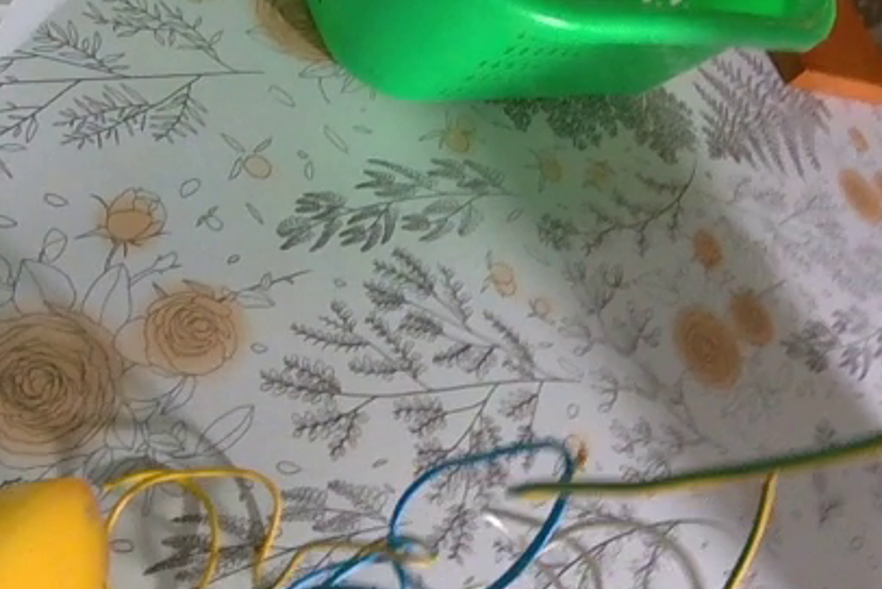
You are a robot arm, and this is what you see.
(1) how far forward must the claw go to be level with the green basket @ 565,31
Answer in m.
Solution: 0.190 m
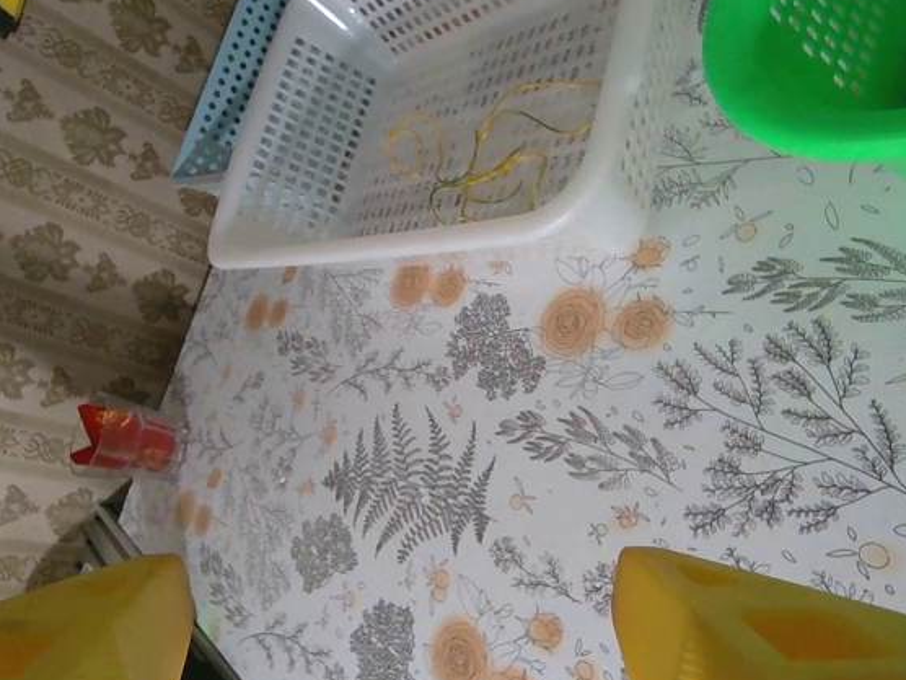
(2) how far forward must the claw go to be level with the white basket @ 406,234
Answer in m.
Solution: 0.237 m
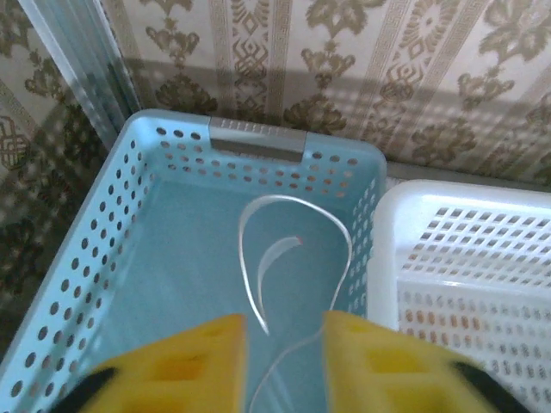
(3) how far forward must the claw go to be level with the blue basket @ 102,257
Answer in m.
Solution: 0.139 m
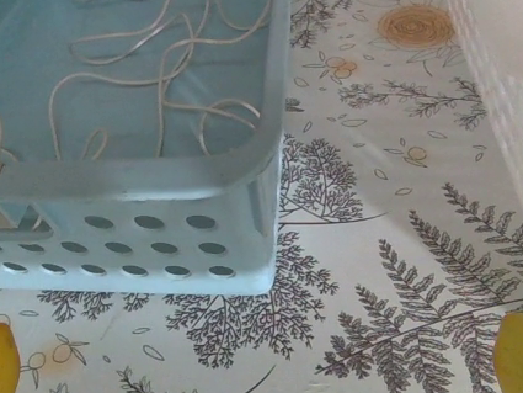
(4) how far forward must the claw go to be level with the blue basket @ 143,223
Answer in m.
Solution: 0.041 m
